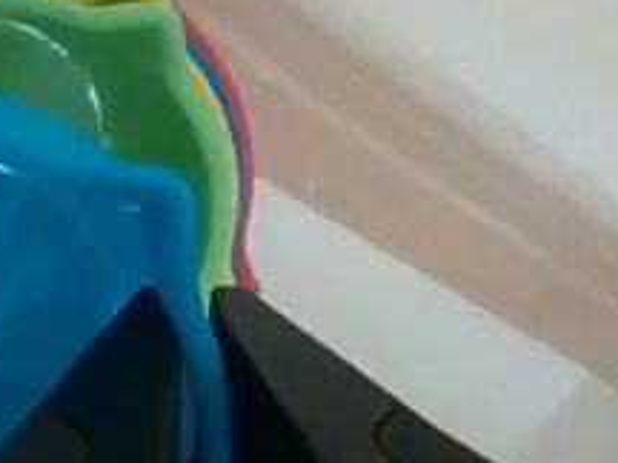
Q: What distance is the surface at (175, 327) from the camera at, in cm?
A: About 9.6 cm.
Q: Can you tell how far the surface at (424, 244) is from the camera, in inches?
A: Estimated at 9.6 in.
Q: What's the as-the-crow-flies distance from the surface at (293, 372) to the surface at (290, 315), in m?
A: Roughly 0.153 m.
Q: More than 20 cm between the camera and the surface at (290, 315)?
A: yep
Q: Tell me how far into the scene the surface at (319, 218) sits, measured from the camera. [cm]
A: Approximately 22.8 cm.
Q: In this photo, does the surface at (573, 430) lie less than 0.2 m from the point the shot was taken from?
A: nope
